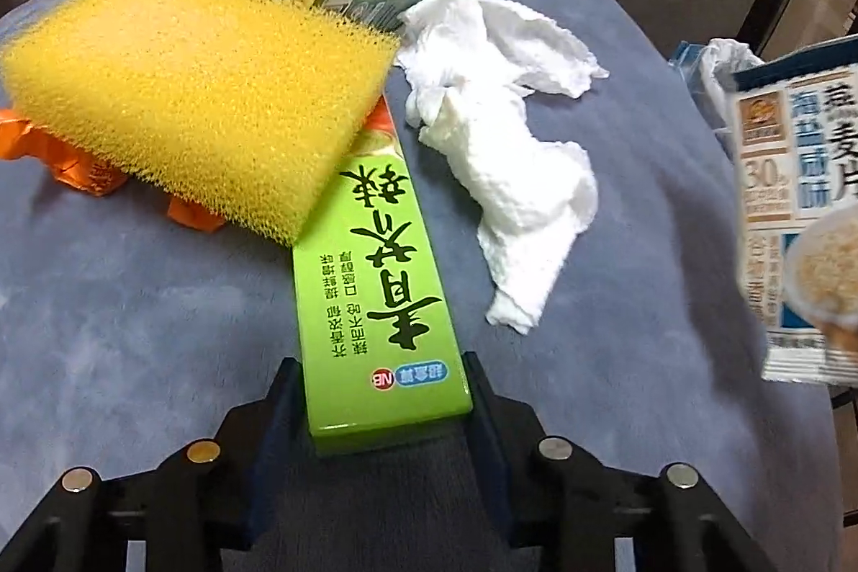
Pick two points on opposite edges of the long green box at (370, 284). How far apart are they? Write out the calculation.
Actual size ≈ 3.8 cm
Opposite edges: (295, 302), (437, 269)
Apparent size = √((437 − 295)² + (302 − 269)²) = 146 px
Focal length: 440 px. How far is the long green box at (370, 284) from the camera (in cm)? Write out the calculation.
Distance from the camera = focal length × actual size ÷ apparent size = 440 × 3.8 ÷ 146 = 11.5 cm
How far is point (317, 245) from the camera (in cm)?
12.3
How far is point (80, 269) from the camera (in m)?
0.15
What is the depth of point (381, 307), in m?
0.11
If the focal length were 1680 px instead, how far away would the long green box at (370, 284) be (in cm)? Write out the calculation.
Distance from the camera = focal length × actual size ÷ apparent size = 1680 × 3.8 ÷ 146 = 43.7 cm
